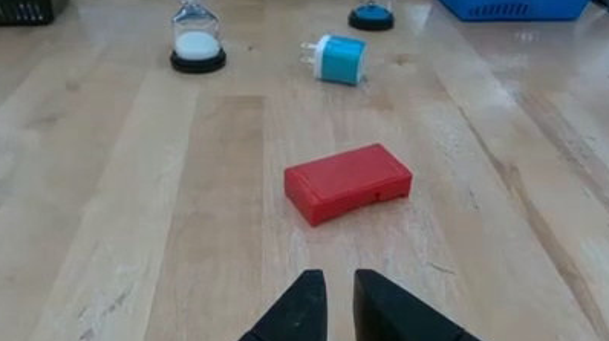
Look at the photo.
Operator: Wiping the photo from its left edge toward its right edge, which gets reached sooner, the blue-and-white adapter or the white-sand hourglass?
Robot: the white-sand hourglass
Operator: Advising a photographer using on-camera flash on two matching objects: which risks being overexposed, the red block at pixel (348,184) or the white-sand hourglass?
Robot: the red block
Operator: If you cut the picture in two and binned the half without the white-sand hourglass, which half, left or right, did you bin?
Robot: right
Operator: If two balls were rolled at equal speed straight from the camera, one to the white-sand hourglass and one to the red block at pixel (348,184), which object would be hit later, the red block at pixel (348,184) or the white-sand hourglass?
Robot: the white-sand hourglass
